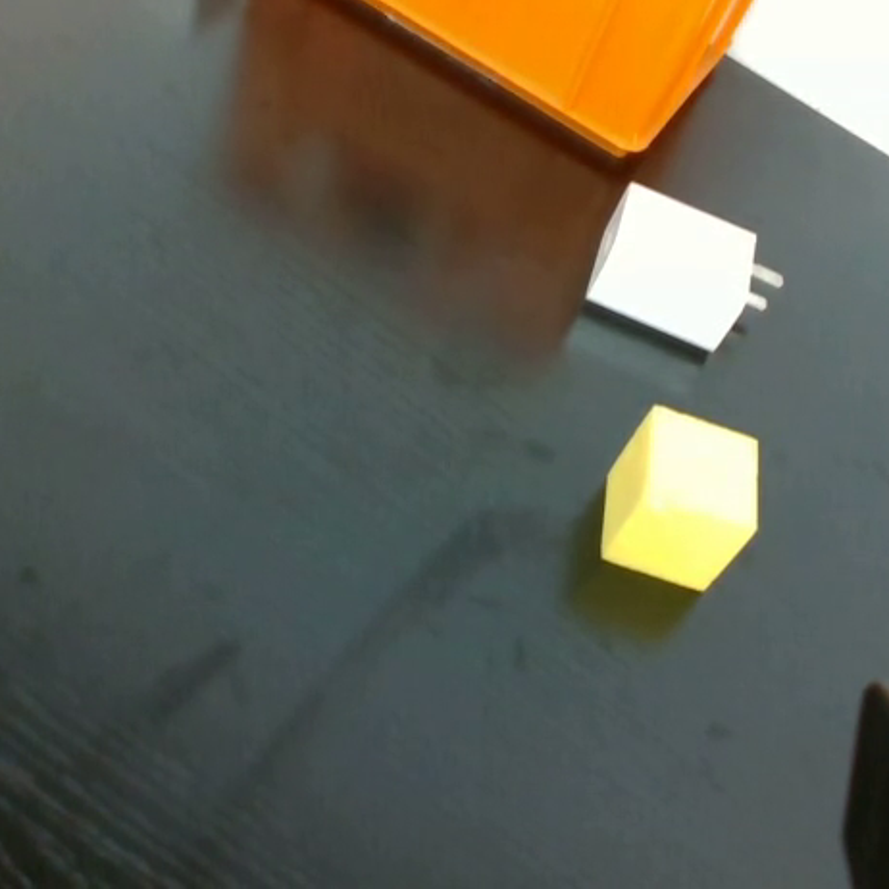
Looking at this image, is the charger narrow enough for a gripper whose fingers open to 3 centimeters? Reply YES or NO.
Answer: NO.
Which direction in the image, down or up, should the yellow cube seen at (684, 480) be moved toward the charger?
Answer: Up.
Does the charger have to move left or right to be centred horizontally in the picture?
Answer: Left.
